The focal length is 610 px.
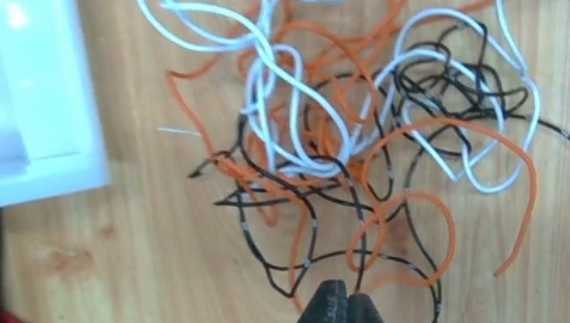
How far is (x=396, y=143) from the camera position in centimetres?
23.8

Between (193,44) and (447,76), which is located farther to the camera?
(193,44)

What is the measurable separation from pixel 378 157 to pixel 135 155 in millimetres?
113

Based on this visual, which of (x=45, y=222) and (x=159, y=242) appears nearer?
(x=159, y=242)

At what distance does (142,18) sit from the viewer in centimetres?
27.2

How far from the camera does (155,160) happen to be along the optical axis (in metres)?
0.282

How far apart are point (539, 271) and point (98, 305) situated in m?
0.213

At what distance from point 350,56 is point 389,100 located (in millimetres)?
23

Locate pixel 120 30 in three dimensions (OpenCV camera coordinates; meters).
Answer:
(-0.070, -0.056, 0.277)

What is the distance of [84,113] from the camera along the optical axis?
0.254 metres

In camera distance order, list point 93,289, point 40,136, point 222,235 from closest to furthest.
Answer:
point 40,136 → point 222,235 → point 93,289

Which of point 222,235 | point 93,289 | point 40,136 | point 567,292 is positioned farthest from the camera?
point 93,289

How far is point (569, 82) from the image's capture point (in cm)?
21.1

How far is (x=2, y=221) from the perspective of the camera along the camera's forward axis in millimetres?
323

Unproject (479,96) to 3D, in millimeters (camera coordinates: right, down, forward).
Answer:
(72, -24, 222)

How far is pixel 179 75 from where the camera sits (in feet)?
0.885

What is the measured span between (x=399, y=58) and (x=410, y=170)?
4.4 cm

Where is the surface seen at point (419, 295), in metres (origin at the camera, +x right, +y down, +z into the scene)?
(0.056, 0.056, 0.246)

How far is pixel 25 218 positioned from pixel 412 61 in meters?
0.209

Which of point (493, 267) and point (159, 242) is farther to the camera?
point (159, 242)

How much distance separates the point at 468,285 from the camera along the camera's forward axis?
0.777 feet

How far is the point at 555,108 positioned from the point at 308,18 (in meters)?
0.100

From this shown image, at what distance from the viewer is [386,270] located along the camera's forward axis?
0.249 metres
